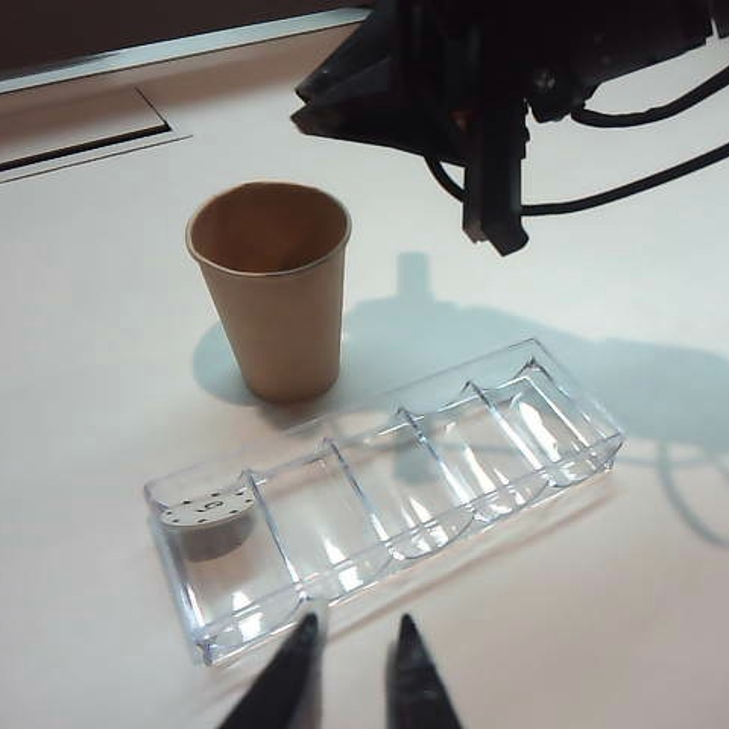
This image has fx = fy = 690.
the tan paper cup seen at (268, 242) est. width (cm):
6.0
